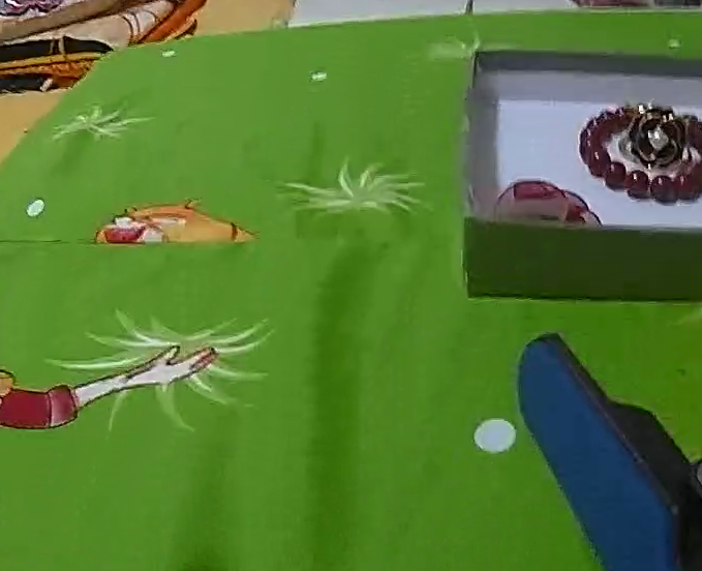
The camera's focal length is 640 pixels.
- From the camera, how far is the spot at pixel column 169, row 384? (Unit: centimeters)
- ~20.7 cm.
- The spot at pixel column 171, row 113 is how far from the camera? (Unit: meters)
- ~0.379 m.
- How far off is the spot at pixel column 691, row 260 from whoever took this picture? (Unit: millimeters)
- ~203 mm.
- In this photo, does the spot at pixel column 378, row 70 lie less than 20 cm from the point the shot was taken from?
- No.
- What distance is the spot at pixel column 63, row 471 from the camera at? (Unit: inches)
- ~7.0 in.
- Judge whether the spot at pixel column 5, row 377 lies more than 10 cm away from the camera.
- Yes.
